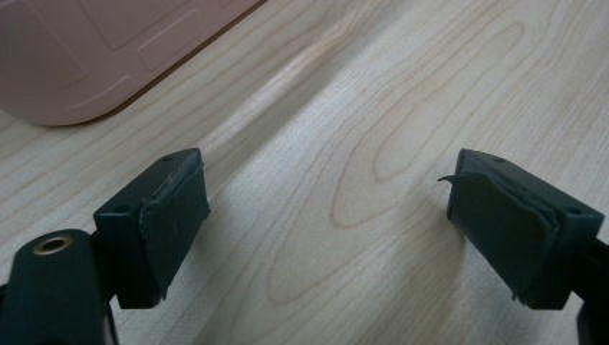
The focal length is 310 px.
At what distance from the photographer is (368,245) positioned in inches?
3.89

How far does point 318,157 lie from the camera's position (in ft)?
0.36

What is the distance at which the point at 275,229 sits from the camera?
10.1cm

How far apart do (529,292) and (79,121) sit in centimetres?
14.6

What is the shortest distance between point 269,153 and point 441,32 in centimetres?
9.5

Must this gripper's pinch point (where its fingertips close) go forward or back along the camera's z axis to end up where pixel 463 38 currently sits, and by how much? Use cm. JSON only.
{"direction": "forward", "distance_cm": 2.4}

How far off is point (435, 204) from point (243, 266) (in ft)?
0.22

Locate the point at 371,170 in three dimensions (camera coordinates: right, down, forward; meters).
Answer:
(0.023, -0.001, 0.109)

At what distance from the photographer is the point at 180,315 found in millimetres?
90

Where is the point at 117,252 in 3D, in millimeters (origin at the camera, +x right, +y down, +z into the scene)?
(-38, 16, 63)

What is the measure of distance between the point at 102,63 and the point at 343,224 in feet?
0.31

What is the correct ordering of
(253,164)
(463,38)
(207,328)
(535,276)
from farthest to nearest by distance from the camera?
(463,38)
(253,164)
(207,328)
(535,276)

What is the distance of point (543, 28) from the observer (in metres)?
0.14

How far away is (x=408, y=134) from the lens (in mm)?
116

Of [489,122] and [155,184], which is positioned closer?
[155,184]

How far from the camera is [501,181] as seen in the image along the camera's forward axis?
7.3 cm

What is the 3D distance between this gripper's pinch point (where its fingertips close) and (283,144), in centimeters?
2.1

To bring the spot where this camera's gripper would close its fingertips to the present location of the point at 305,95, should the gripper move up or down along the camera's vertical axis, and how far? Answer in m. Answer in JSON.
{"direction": "up", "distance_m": 0.032}

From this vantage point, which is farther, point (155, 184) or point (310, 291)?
point (310, 291)

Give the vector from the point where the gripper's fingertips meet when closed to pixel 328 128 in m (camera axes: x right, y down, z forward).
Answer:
(-0.001, -0.018, 0.005)

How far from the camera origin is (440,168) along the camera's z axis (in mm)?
110

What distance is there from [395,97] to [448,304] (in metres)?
0.07

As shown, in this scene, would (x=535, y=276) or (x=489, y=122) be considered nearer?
(x=535, y=276)

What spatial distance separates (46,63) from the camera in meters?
0.09

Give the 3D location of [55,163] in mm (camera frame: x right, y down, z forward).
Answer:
(-89, -3, 110)

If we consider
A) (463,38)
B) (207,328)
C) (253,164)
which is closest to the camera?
(207,328)
